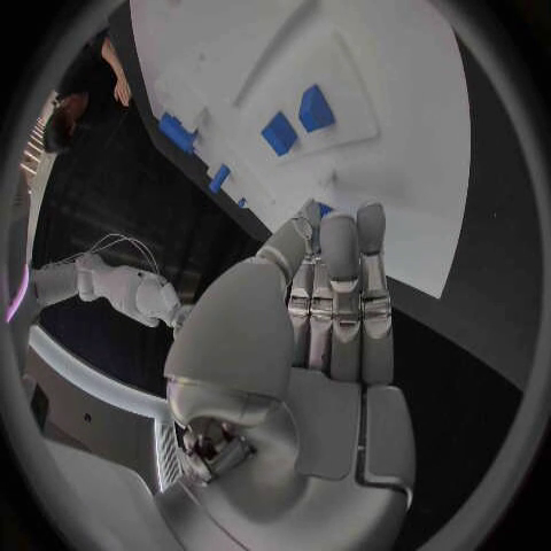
Report the depth value at the spot at pixel column 371, row 168. Answer in centimetres. Round it. Return JSON.
Answer:
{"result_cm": 9}
8.5 cm: is the spot at pixel column 216, row 149 farther than that from the camera? Return JSON.
Answer:
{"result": true}
The spot at pixel column 294, row 180 closer than 8 cm to the lens? Return JSON.
Answer:
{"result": false}
What distance separates the spot at pixel column 294, row 180 from the spot at pixel column 248, row 173? Answer in centimetres. Round it. Return JSON.
Answer:
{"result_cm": 8}
Report the point-to-point distance between the spot at pixel column 365, row 163 and the spot at pixel column 216, row 149. Answer in centimetres. Round it. Return JSON.
Answer:
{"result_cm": 22}
I'm wondering how far the spot at pixel column 219, row 184 is from the spot at pixel column 371, row 168. Answer in centimetres. Round it. Return JSON.
Answer:
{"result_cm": 20}
Figure out whether the spot at pixel column 237, row 129 or the spot at pixel column 219, row 184 is nearer the camera. Return JSON.
Answer:
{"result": "spot at pixel column 237, row 129"}
